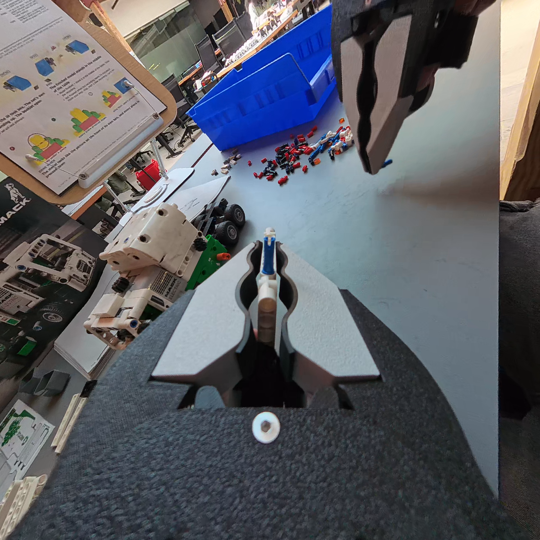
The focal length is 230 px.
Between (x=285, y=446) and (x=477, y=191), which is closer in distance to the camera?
(x=285, y=446)

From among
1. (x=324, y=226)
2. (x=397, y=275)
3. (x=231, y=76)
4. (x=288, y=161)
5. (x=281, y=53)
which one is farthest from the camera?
(x=231, y=76)

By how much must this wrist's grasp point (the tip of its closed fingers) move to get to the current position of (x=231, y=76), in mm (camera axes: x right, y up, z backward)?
(-96, 474, -420)

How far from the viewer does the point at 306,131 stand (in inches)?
15.37

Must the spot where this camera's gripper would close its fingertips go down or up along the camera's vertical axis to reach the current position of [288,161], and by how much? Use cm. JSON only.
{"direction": "up", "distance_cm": 15.2}

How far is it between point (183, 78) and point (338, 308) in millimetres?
5883

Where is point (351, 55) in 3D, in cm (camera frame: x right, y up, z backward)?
(6.4, 16.9, -17.9)

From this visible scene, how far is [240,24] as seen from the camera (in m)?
3.18

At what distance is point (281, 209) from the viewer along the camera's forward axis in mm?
287

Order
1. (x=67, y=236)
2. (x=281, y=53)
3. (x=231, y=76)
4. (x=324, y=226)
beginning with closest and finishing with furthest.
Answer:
(x=324, y=226) → (x=67, y=236) → (x=281, y=53) → (x=231, y=76)

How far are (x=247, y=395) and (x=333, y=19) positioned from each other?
0.889 ft

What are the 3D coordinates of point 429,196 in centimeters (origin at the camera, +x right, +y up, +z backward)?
(13.5, 6.2, -19.2)

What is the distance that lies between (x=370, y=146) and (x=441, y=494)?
22.1cm

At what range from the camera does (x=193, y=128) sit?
473.9cm

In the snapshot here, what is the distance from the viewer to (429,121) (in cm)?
25.0

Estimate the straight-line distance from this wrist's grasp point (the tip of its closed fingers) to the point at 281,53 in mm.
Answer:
581

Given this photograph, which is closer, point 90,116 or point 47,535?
point 47,535

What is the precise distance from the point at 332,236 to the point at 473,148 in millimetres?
142

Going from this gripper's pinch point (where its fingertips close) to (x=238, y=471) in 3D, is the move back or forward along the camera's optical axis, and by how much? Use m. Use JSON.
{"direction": "back", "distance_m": 0.109}

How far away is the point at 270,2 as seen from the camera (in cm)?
316.9

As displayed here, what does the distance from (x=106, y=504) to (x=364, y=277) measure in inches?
6.88

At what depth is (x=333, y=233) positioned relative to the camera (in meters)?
0.22

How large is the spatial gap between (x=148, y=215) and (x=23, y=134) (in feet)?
1.42

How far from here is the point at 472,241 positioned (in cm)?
15.4

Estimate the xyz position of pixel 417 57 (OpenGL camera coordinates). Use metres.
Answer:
(0.092, 0.133, -0.141)

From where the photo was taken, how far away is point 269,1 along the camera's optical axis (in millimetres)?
3163

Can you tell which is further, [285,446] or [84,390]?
[84,390]
